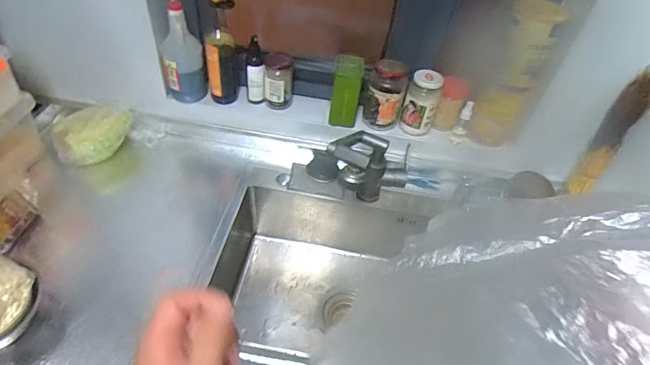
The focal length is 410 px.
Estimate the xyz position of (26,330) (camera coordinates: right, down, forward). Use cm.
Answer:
(-49.0, 24.4, 67.9)

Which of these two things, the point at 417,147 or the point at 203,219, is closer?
the point at 417,147

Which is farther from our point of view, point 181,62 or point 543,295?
point 181,62

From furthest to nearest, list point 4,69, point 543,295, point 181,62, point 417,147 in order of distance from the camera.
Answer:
point 417,147 > point 181,62 > point 4,69 > point 543,295

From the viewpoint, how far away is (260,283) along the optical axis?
97.1cm

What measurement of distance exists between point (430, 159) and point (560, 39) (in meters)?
0.359

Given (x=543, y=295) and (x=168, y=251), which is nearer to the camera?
(x=543, y=295)

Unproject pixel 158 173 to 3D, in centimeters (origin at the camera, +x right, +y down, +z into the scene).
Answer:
(-41.2, -2.3, 102.7)

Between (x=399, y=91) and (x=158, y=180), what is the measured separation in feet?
2.042

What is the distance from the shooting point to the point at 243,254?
100.2 centimetres

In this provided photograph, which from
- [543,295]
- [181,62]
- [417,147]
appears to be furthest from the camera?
[417,147]

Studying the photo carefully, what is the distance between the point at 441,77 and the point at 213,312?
0.770 metres

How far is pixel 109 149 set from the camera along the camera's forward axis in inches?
35.88

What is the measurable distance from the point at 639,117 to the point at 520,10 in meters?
0.314

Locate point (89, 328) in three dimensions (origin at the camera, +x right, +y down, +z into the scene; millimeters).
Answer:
(-392, 244, 689)

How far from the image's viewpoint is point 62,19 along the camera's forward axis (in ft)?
2.807

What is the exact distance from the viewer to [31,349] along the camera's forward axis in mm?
681

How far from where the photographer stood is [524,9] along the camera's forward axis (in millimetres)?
771

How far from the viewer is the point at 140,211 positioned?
3.379 feet

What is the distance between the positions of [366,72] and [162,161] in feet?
1.773

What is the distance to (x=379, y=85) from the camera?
91.7cm

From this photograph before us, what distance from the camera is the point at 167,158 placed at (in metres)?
1.023

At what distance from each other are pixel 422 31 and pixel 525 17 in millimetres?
200
